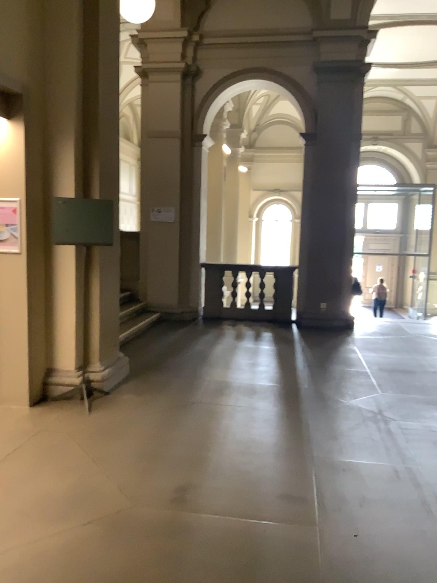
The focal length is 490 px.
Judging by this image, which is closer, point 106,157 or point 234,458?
point 234,458

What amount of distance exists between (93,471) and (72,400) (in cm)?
136

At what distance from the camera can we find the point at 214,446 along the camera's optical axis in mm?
3520

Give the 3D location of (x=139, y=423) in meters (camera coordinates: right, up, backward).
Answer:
(-0.63, -1.11, -3.89)

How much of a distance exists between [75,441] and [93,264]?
1.56 metres

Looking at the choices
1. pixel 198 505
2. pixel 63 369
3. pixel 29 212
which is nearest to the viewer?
pixel 198 505

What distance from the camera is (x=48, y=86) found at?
4.21m

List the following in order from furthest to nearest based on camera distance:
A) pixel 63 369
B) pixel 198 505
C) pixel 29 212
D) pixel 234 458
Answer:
1. pixel 63 369
2. pixel 29 212
3. pixel 234 458
4. pixel 198 505

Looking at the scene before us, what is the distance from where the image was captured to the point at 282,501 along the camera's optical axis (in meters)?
2.83

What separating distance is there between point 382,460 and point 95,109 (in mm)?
3807

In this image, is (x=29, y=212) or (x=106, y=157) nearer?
(x=29, y=212)

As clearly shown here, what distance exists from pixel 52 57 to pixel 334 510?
4.10m

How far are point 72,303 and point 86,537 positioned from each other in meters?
2.38

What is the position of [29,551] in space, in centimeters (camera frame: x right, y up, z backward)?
(-90, -128, -234)

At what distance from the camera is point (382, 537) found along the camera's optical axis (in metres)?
2.53

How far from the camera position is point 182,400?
14.5 feet

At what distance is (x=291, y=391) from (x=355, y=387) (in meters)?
0.68

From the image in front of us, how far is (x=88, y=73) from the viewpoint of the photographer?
4.37m

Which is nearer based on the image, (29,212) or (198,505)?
(198,505)

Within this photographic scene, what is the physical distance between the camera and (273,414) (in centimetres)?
415

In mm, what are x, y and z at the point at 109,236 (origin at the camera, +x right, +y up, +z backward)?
(-1008, 449, -4539)

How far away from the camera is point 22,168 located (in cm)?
415

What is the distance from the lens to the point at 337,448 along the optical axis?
353 centimetres
